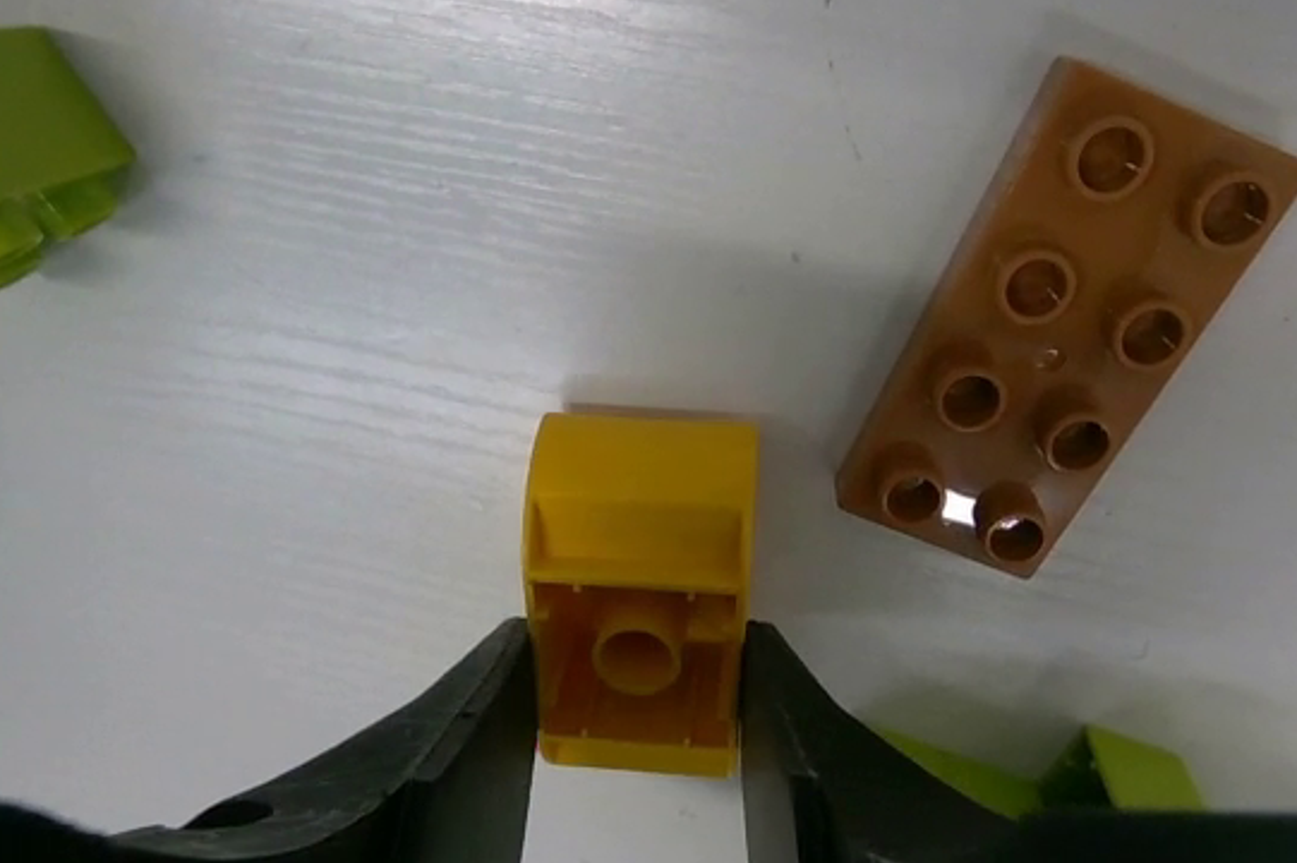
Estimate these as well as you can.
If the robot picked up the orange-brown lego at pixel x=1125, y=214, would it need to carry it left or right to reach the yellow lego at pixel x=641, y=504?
Left.
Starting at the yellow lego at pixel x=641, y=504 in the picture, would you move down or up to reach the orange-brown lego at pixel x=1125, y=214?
Up.
